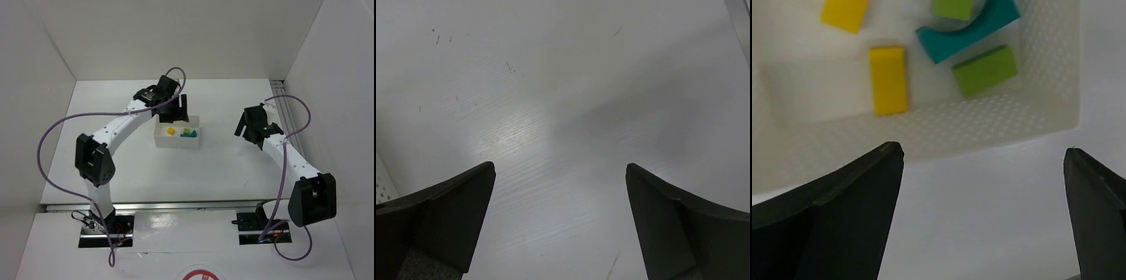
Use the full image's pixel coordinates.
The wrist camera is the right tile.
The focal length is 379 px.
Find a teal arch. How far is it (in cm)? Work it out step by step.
Position in the image: (968, 28)
Edges: (924, 49), (1013, 0)
Apparent size = sqrt((1013 - 924)**2 + (49 - 0)**2) = 102 px
Real size ~ 7.6 cm
Depth = focal length * real size / apparent size = 379 * 7.6 / 102 = 28.2 cm
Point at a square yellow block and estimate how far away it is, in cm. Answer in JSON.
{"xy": [844, 8], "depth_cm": 24.6}
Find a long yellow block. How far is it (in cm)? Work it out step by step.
Position in the image: (888, 80)
Edges: (886, 46), (891, 114)
Apparent size = sqrt((891 - 886)**2 + (114 - 46)**2) = 68 px
Real size ~ 5.2 cm
Depth = focal length * real size / apparent size = 379 * 5.2 / 68 = 29.0 cm
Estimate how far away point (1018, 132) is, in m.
0.255
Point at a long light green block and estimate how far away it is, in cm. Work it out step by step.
Position in the image: (986, 71)
Edges: (958, 84), (1014, 58)
Apparent size = sqrt((1014 - 958)**2 + (84 - 58)**2) = 62 px
Real size ~ 5.2 cm
Depth = focal length * real size / apparent size = 379 * 5.2 / 62 = 31.8 cm
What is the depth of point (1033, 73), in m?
0.307
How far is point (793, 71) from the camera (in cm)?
27.2
